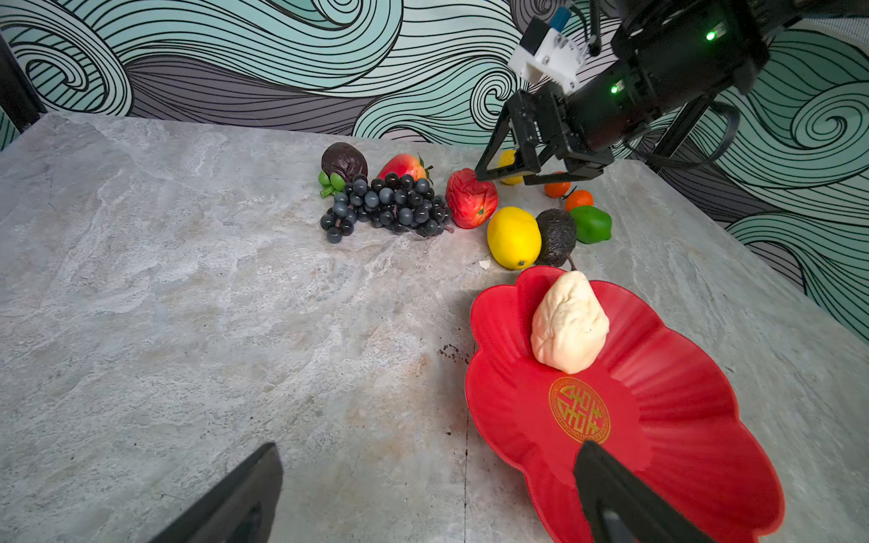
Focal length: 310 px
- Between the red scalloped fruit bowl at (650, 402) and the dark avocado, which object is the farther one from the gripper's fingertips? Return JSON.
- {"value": "dark avocado"}
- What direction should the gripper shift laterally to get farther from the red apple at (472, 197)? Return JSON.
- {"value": "left"}
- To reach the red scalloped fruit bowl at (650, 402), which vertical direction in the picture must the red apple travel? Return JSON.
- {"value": "down"}
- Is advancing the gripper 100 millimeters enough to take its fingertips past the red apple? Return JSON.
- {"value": false}
